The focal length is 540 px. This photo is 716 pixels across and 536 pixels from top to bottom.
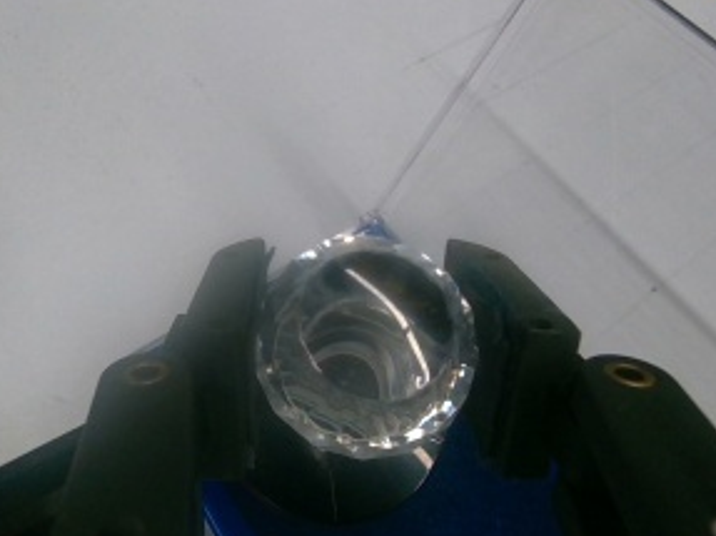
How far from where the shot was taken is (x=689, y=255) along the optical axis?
19.7cm

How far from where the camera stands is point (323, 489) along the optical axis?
0.101 metres

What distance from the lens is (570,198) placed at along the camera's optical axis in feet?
0.658

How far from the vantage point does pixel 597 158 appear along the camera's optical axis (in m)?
0.211

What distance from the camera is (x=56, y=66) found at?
7.62 inches

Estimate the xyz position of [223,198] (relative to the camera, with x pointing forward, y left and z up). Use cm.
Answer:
(17.9, 4.5, 2.3)

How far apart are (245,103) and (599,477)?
172 millimetres

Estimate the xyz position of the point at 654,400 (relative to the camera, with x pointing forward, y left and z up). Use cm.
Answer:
(6.8, -3.6, -1.6)

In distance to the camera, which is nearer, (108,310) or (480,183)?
(108,310)

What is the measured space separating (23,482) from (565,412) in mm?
71

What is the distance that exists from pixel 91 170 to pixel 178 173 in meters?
0.029

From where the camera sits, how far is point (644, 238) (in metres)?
0.197

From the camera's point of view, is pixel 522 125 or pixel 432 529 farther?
pixel 522 125

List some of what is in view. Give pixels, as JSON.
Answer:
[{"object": "faceted clear stamp", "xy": [365, 347]}]

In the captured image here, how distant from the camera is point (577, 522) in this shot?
0.232 ft

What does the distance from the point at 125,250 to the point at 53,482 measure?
113 mm

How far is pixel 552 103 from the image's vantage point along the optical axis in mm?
221
